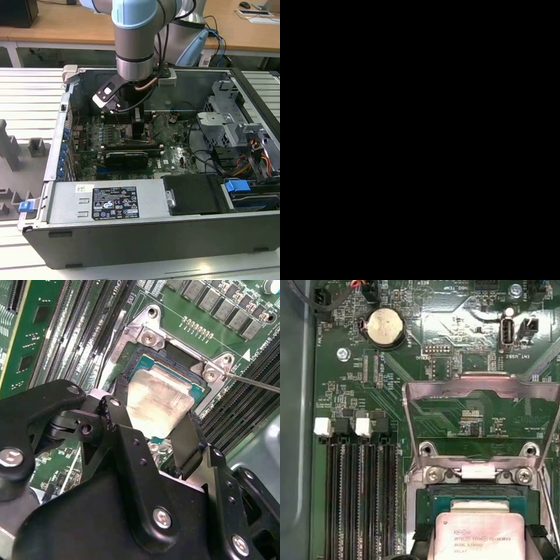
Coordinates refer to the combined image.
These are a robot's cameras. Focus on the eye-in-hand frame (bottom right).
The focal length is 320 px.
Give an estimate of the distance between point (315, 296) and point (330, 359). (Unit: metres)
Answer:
0.033 m
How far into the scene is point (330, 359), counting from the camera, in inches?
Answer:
7.2 in
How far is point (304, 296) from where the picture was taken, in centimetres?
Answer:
16.0 cm
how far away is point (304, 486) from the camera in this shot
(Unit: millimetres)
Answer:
177 mm
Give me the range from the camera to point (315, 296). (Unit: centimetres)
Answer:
17.7 cm
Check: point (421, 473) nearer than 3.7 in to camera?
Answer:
no
